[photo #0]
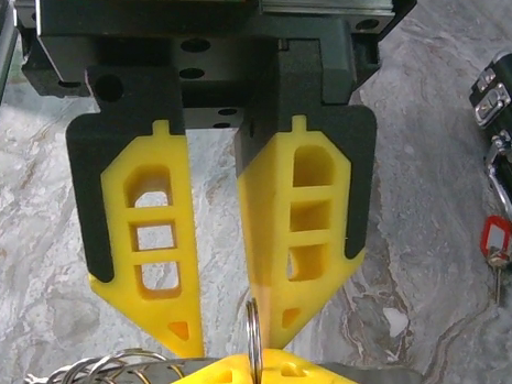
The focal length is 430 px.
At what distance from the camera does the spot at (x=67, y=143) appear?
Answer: Around 94mm
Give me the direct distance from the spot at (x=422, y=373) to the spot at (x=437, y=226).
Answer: Around 131mm
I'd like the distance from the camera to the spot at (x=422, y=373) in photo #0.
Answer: Around 287mm
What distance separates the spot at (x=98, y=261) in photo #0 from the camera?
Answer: Around 99mm
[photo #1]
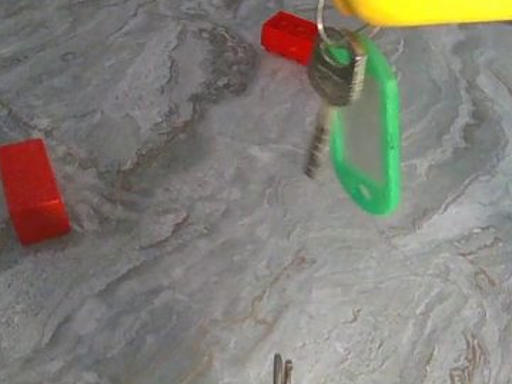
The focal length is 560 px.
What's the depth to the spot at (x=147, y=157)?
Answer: Around 400mm
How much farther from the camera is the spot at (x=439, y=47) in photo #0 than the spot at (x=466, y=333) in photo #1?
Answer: 226mm
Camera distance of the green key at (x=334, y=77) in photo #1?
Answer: Around 109mm
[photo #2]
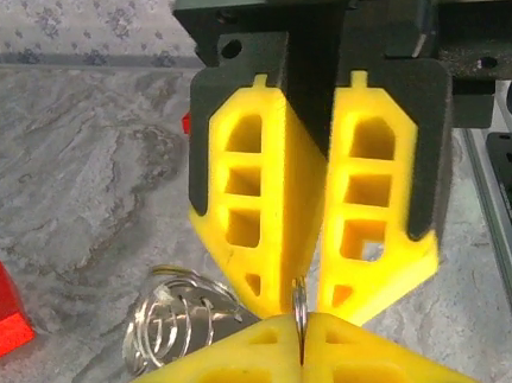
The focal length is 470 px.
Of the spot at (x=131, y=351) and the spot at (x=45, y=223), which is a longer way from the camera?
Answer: The spot at (x=45, y=223)
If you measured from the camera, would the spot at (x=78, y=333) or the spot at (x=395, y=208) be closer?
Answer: The spot at (x=395, y=208)
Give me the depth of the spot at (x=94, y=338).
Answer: Around 335mm
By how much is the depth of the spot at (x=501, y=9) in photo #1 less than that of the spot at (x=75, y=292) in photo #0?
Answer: 177mm
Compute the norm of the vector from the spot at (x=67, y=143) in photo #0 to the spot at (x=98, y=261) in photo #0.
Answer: Around 28mm
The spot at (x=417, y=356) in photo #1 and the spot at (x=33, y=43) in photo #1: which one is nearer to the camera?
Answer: The spot at (x=417, y=356) in photo #1
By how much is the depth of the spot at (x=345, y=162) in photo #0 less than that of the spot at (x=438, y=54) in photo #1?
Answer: 413mm
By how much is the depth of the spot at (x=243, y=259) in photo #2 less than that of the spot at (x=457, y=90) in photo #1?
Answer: 366mm
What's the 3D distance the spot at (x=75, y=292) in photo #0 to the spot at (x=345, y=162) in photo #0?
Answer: Around 229mm
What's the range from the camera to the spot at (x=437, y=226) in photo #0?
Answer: Around 367mm
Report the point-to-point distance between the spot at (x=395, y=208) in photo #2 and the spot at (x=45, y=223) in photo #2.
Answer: Around 392mm
